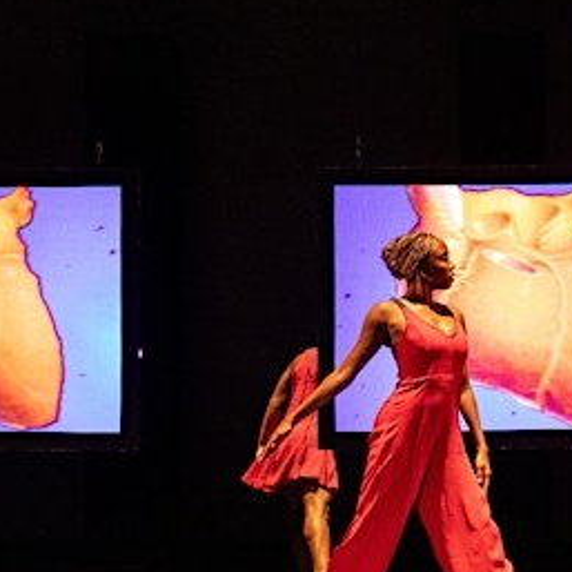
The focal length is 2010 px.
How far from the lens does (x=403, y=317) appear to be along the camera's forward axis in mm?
7734

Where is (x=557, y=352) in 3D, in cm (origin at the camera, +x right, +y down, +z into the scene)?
(163, 40, 1206)

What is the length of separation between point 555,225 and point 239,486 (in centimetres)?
300

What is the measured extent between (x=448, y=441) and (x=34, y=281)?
5.12 m

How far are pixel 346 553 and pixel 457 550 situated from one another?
436mm

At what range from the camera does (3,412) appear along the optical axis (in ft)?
40.1

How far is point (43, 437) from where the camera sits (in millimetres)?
12111

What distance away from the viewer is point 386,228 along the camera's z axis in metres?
12.1

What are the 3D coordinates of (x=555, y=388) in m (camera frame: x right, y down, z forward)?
(1.62, 0.61, 12.04)

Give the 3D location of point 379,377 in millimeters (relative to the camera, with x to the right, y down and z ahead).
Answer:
(559, 545, 12041)

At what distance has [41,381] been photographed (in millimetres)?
12259

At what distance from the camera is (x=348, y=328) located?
39.5ft

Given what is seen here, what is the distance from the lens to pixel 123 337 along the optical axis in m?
12.2

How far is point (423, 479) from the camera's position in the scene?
25.2ft

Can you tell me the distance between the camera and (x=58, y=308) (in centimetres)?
1230

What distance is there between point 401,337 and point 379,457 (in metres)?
0.47
